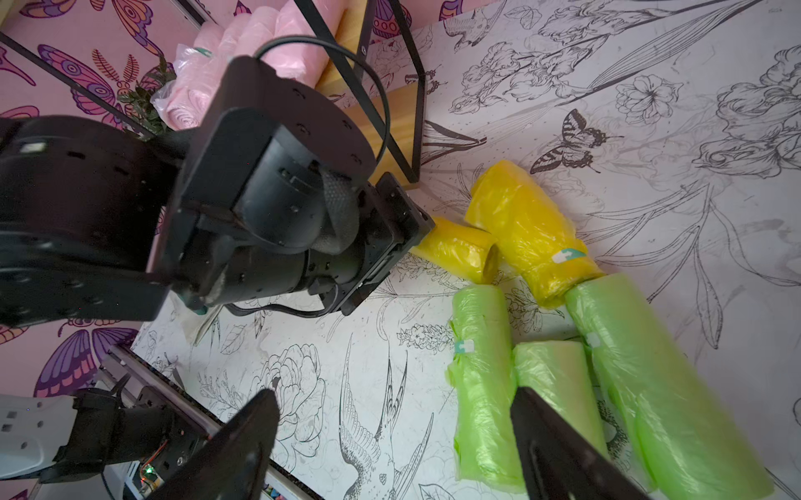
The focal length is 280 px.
Q: Would moving the outermost yellow roll seen at (x=510, y=209) rightward in the camera view bring it horizontally closer to the lime green roll seen at (x=693, y=450)?
A: Yes
Q: Splitting the picture with one vertical line so the outermost yellow roll seen at (x=510, y=209) and the lime green roll seen at (x=693, y=450) land on different sides, which side gets the outermost yellow roll seen at (x=510, y=209): left or right?
A: Left
